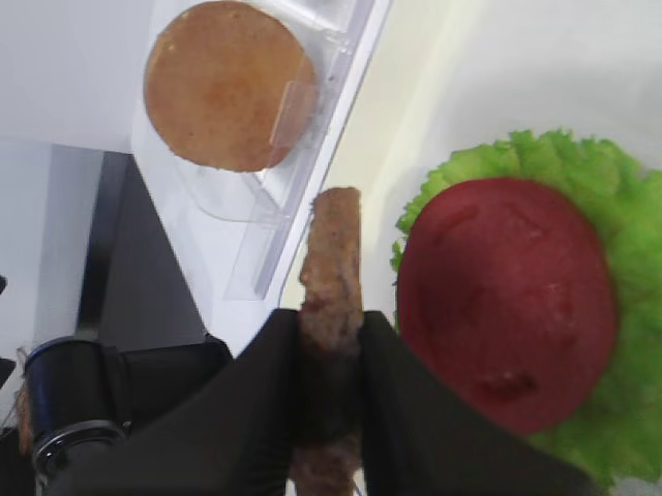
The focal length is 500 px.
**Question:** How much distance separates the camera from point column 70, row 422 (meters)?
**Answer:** 0.37

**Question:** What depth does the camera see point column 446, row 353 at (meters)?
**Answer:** 0.18

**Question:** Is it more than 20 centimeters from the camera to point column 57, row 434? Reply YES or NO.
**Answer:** YES

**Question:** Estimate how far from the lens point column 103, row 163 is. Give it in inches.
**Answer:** 30

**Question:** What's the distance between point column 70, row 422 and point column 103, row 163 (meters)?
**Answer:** 0.48

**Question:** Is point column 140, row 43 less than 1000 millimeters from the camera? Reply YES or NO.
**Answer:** YES

